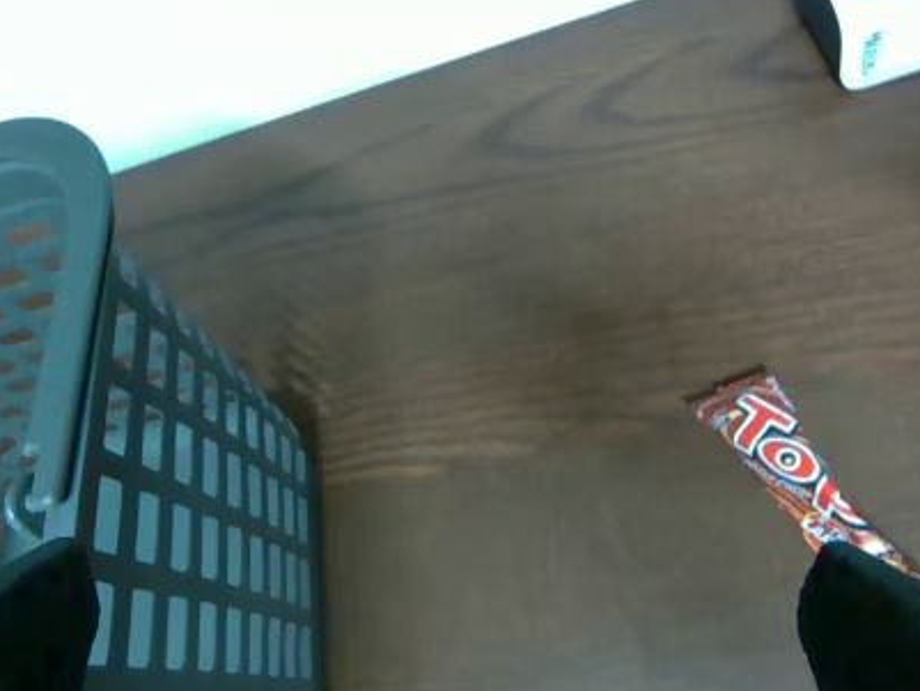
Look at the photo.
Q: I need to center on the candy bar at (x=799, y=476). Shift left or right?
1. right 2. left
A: 1
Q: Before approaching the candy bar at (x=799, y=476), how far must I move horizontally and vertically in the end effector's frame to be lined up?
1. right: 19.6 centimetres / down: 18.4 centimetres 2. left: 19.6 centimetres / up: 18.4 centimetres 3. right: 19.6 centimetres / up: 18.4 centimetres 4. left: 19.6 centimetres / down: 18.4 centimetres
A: 1
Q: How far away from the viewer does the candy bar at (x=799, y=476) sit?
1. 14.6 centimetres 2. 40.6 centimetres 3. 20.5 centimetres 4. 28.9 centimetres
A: 2
